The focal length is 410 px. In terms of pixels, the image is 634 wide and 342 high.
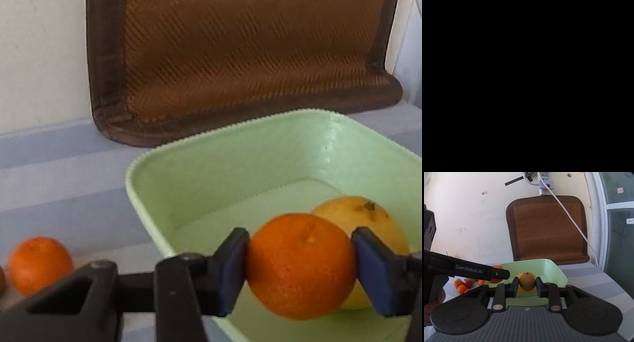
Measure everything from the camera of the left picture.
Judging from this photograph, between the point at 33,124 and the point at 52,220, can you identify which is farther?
the point at 33,124

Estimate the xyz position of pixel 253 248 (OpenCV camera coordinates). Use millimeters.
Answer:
(14, 26, 137)

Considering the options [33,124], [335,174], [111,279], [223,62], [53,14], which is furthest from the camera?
[223,62]

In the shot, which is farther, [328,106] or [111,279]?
[328,106]

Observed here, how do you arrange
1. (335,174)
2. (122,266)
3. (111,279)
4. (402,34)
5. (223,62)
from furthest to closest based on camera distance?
1. (402,34)
2. (223,62)
3. (335,174)
4. (122,266)
5. (111,279)

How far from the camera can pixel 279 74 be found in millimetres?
456

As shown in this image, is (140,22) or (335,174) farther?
(140,22)

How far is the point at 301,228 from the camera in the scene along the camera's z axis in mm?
136

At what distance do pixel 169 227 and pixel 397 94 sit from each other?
14.47 inches

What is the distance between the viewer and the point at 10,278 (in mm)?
209

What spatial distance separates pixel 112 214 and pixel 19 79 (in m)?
0.183

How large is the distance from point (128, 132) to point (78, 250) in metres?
0.147

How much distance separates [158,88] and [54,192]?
164mm

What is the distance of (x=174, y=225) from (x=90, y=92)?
194mm

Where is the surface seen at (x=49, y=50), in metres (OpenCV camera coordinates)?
(-0.159, -0.109, 0.358)

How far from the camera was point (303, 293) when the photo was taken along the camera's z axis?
12.6 centimetres

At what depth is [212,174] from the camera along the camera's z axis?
0.898 ft

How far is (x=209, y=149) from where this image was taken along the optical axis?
0.267 metres

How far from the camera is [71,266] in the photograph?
219 mm

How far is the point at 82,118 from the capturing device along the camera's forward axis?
0.406 m

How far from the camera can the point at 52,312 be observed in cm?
8.5

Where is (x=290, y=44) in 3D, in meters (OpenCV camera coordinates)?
(0.087, -0.143, 0.444)

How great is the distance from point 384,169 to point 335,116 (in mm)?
56
